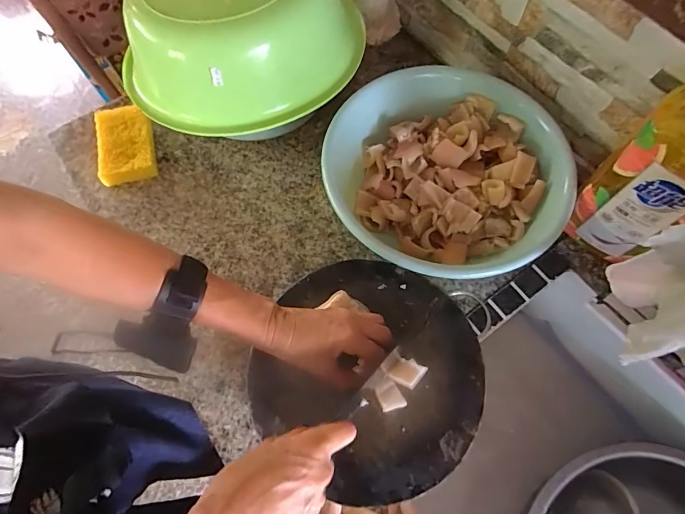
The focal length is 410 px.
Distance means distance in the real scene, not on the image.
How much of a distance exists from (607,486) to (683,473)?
88 mm

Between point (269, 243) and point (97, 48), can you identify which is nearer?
point (269, 243)

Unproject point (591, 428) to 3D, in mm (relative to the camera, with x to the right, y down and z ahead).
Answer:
(370, 254, 604)

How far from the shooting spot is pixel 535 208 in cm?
50.5

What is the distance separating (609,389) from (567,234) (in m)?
0.266

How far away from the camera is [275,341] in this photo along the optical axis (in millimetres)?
395

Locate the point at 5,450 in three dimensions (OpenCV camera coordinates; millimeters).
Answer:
(-197, 113, 238)

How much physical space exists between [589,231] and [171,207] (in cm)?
54.6

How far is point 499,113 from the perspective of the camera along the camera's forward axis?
545mm

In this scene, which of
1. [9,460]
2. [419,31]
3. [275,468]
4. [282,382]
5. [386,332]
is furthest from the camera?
[419,31]

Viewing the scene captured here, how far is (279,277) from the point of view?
538 millimetres

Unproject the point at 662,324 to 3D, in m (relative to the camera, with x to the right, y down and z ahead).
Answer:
(0.283, 0.060, 0.361)

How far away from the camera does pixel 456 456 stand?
418mm

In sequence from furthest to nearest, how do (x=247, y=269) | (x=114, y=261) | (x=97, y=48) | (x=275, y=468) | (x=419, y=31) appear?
(x=97, y=48) → (x=419, y=31) → (x=247, y=269) → (x=114, y=261) → (x=275, y=468)

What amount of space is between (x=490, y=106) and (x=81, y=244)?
0.503 meters

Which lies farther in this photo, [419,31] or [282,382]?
[419,31]

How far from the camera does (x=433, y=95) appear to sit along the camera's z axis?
0.567 meters

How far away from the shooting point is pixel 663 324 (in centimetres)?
35.9

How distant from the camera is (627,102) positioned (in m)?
0.455

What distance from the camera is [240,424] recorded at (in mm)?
471

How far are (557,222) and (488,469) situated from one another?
0.398 metres

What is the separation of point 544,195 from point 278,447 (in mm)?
416

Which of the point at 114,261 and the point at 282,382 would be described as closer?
the point at 114,261
